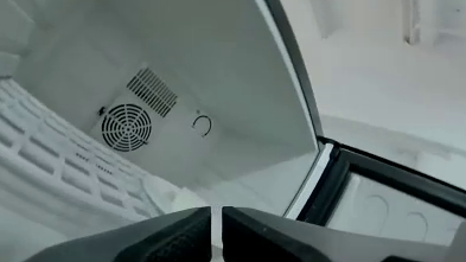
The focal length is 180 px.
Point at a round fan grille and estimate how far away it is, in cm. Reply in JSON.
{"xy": [123, 129], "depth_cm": 26.6}
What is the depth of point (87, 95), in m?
0.223
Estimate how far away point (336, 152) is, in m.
0.245
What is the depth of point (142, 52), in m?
0.261
